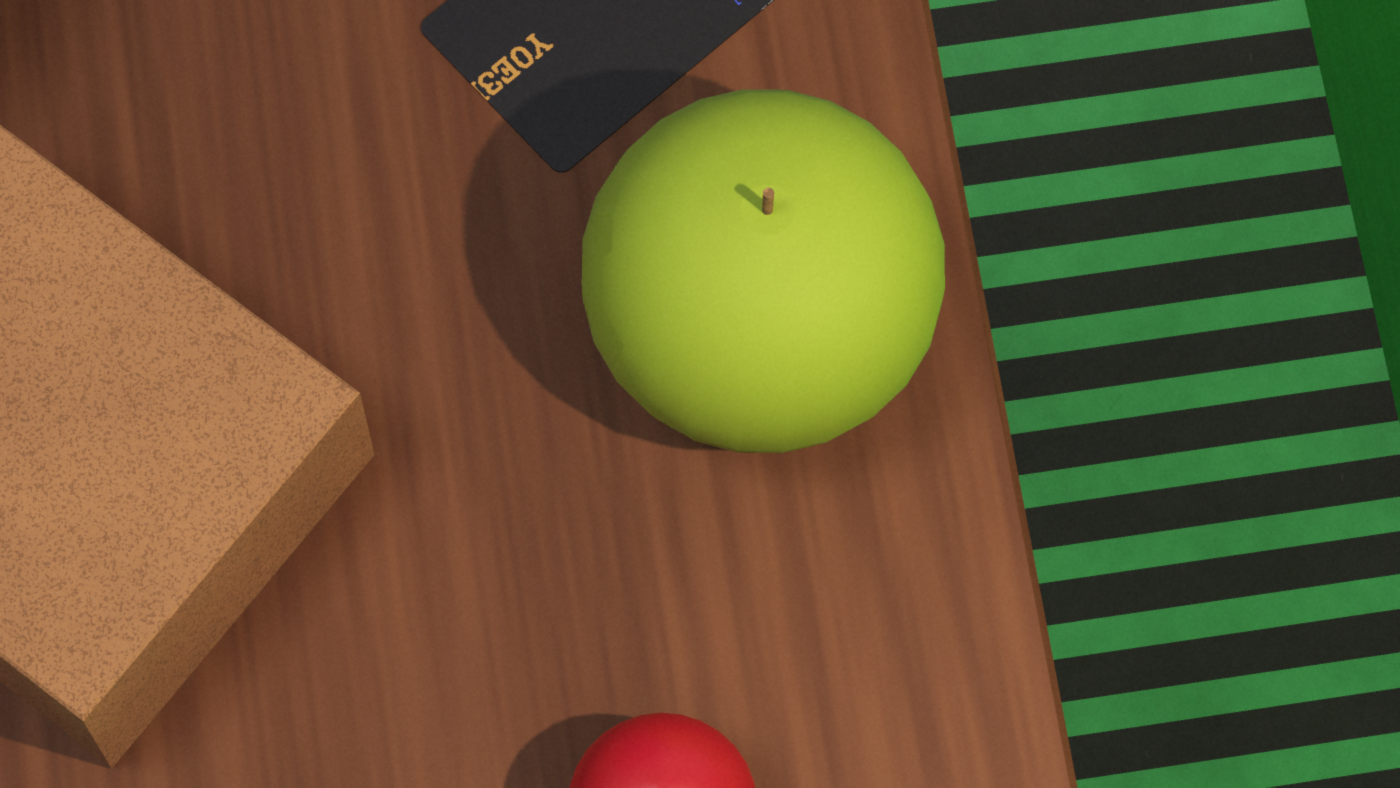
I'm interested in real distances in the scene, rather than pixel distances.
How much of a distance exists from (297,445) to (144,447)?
0.034 m

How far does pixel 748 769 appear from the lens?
0.849 meters

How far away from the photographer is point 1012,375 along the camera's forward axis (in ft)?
5.572

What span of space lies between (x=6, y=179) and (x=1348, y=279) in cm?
96.0

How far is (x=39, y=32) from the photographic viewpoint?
0.933m

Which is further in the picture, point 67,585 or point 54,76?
point 54,76

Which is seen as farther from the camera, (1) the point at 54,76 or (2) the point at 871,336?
(1) the point at 54,76

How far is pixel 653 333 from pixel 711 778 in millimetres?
100

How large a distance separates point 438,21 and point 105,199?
0.093 meters

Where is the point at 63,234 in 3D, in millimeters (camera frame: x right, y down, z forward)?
(-146, -37, 865)

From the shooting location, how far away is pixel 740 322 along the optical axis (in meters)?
0.834

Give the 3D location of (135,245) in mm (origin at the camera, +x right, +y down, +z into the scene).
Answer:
(-129, -34, 865)

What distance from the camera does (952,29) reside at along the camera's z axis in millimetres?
1753

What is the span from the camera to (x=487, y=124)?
926mm

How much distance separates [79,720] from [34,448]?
63 millimetres

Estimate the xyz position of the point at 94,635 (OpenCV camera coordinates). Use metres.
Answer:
(-0.134, 0.053, 0.835)

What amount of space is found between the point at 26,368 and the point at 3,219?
3.7 centimetres

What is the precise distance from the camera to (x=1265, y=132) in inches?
68.41

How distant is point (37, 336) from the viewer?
857 millimetres

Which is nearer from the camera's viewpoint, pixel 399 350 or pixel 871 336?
pixel 871 336

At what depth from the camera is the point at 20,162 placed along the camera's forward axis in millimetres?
871
